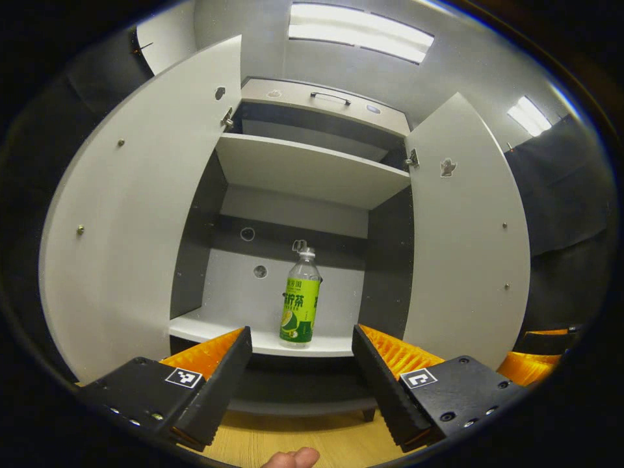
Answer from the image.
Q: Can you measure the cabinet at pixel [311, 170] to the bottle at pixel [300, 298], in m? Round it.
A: About 0.33 m apart.
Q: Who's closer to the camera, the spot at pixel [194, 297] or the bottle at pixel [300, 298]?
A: The bottle at pixel [300, 298] sits closer.
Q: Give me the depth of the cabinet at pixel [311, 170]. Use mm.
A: The depth is 479 mm.
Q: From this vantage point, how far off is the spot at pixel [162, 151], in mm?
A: Roughly 177 mm from the viewpoint.
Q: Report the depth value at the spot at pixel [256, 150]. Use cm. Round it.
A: 41 cm.
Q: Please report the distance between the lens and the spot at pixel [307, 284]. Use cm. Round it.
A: Depth: 34 cm.
